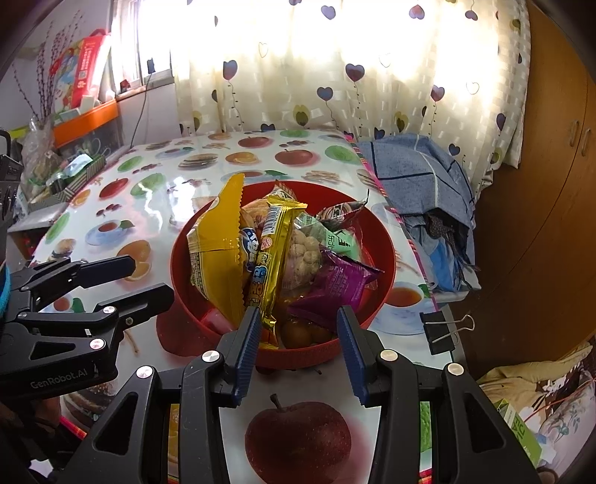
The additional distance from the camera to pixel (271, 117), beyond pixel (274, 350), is 48 centimetres.
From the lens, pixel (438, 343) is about 19 centimetres away.
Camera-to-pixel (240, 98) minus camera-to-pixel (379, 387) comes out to 49 centimetres.
